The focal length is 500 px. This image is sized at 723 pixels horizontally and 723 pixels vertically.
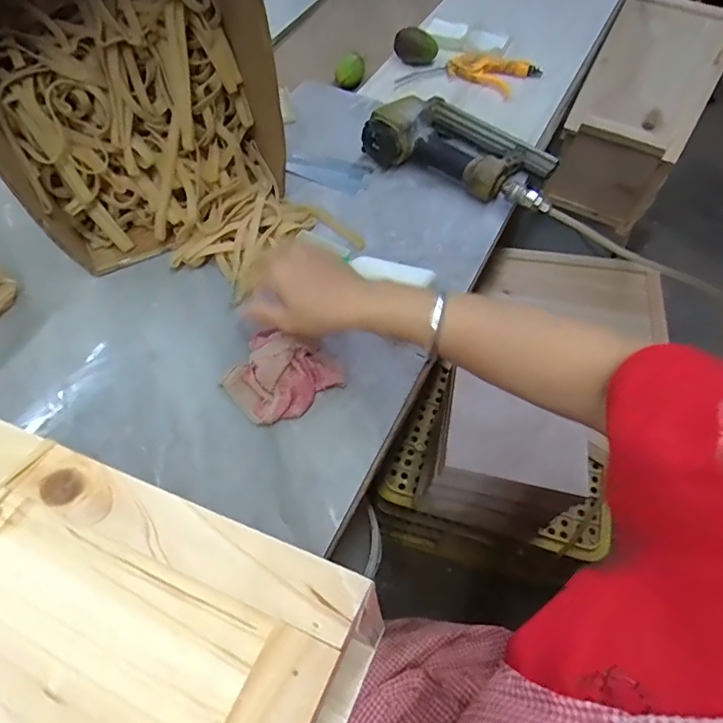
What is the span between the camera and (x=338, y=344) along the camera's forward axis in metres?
0.531

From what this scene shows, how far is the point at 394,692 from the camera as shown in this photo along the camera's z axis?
44.6 cm

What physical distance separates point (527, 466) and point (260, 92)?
1.781 ft

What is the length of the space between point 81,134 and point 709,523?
641 millimetres

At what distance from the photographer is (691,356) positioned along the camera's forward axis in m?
0.314

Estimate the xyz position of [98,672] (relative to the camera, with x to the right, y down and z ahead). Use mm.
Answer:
(-104, 123, 196)

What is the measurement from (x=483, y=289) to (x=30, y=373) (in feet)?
2.767

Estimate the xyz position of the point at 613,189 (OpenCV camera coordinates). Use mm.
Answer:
(506, -346, 996)

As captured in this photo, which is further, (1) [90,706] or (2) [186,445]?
(2) [186,445]

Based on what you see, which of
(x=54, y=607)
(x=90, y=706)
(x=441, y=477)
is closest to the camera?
(x=90, y=706)

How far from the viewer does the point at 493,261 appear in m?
1.087

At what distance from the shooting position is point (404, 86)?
844 millimetres

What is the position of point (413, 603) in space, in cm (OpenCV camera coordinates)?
(10.8, 51.0, 104.3)

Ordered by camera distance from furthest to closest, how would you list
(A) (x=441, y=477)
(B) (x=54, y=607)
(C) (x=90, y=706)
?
(A) (x=441, y=477) > (B) (x=54, y=607) > (C) (x=90, y=706)

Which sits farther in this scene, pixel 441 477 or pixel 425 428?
pixel 425 428

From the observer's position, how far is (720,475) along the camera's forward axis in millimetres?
223

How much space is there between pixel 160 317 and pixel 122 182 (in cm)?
16.2

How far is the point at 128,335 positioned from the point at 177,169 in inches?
7.97

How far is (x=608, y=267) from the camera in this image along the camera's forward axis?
1.031 metres

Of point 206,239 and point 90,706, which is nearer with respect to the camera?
point 90,706

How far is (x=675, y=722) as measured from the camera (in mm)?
187

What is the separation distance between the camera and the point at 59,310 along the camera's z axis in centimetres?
57.8

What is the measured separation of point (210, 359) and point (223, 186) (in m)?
0.228
